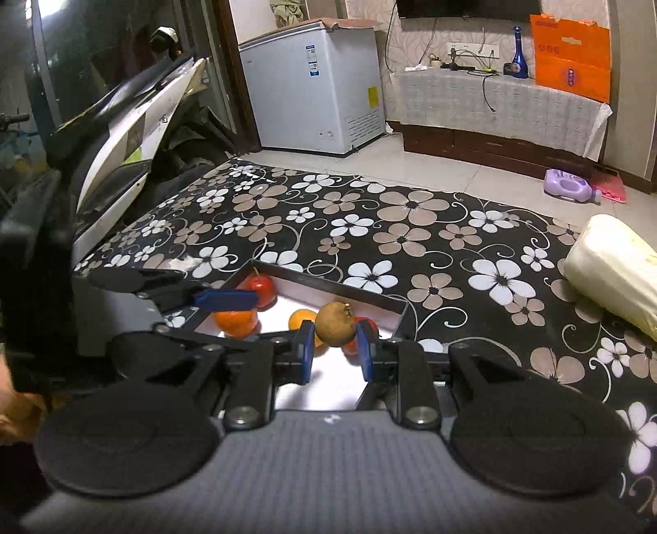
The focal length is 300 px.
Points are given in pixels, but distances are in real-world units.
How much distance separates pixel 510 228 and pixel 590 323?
0.564 feet

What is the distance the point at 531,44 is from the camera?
113.9 cm

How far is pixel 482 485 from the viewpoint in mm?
35

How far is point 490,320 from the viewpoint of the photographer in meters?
0.25

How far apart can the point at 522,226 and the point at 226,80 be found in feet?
7.59

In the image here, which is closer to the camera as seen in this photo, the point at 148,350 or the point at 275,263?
the point at 148,350

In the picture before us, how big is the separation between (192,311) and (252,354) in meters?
0.28

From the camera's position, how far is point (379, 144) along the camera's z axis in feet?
6.47

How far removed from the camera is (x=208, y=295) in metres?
0.21

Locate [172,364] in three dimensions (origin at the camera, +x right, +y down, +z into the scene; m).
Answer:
(-0.046, 0.032, 0.074)

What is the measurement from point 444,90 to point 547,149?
626mm

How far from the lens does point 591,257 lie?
20.8 cm

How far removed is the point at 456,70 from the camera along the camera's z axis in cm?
149.0

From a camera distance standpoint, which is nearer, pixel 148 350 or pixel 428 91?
pixel 148 350

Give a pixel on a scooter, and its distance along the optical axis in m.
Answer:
(136, 123), 0.858 m

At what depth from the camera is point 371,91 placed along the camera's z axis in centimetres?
185.5

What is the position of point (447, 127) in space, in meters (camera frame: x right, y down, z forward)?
(0.637, -0.702, 1.521)

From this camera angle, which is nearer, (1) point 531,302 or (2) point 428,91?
(1) point 531,302
